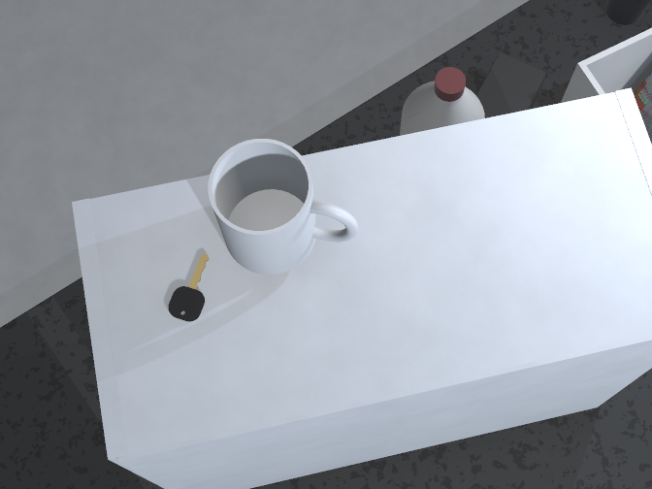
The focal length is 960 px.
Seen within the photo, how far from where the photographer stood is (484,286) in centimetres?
79.4

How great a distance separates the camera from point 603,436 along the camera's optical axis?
1.124m

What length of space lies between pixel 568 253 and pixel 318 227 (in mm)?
211

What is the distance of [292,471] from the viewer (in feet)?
3.450

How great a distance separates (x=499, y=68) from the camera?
3.991 feet

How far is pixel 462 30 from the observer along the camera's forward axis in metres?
2.177

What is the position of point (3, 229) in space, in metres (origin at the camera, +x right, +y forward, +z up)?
(-0.675, 2.042, 0.031)

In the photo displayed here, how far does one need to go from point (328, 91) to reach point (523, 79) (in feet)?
3.159

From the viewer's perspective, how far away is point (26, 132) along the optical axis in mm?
2116

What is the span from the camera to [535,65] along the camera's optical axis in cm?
129.1

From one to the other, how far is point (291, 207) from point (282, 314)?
3.69 inches

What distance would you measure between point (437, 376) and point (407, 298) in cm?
6.9

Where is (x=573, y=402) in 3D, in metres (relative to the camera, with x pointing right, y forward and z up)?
(0.270, 1.039, -0.172)

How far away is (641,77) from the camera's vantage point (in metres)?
1.229
